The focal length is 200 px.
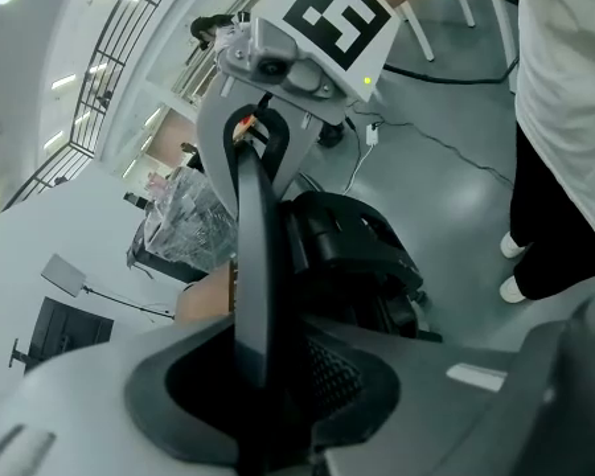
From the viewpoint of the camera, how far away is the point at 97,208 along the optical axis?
5.837 ft

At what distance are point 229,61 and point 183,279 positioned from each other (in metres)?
2.258

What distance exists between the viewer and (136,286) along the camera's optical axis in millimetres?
1746

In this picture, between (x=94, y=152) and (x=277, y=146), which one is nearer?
(x=277, y=146)

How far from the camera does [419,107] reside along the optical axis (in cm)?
125.8

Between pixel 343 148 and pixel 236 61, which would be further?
pixel 343 148

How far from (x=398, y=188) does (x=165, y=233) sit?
5.114 ft

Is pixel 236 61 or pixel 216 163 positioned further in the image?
pixel 216 163

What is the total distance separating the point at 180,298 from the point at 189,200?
0.660 meters

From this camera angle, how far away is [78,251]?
4.534ft

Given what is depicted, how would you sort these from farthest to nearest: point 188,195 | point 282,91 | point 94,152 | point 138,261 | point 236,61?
point 94,152 > point 138,261 > point 188,195 > point 282,91 > point 236,61

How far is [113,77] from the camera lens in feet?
7.504

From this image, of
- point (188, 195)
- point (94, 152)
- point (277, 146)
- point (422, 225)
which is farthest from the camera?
point (94, 152)

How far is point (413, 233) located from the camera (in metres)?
1.102

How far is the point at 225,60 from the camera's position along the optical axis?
10.0cm

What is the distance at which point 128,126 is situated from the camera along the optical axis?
3.427m

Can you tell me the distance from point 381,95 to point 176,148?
28.634 ft

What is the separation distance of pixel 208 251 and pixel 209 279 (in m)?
0.512

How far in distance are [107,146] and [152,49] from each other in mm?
2649

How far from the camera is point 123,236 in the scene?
1916 mm

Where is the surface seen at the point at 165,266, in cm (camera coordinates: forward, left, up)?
(170.8, 129.1, -31.4)

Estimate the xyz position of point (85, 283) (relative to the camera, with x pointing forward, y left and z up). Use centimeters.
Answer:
(128.5, 204.5, -52.9)

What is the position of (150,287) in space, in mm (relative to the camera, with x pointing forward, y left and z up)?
(1859, 1637, -611)
